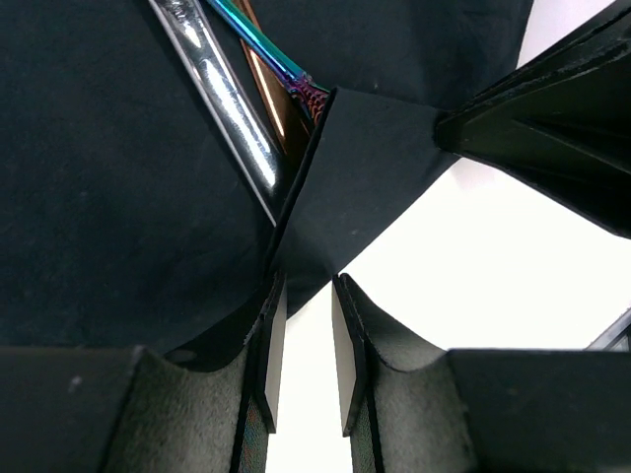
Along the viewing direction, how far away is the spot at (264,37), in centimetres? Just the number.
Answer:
12.4
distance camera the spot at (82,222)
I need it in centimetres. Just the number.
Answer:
11.7
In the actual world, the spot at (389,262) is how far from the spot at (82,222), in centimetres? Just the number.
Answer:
12.1
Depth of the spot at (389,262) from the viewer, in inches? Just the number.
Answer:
6.9
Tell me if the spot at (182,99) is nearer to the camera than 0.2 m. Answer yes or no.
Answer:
Yes.
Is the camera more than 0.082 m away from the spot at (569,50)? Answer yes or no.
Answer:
Yes.
